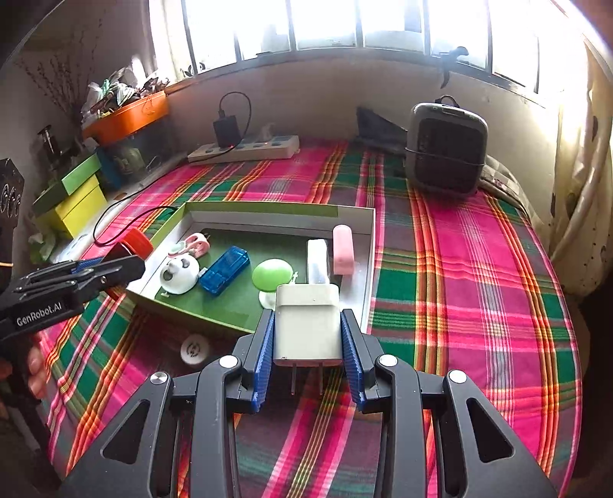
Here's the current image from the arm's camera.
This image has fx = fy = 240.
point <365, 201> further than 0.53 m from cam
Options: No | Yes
No
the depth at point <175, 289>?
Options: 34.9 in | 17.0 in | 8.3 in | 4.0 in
8.3 in
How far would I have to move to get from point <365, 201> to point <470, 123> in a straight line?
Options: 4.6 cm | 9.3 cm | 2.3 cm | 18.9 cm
18.9 cm
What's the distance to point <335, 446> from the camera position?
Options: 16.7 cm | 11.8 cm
11.8 cm
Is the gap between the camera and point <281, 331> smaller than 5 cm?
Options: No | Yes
No
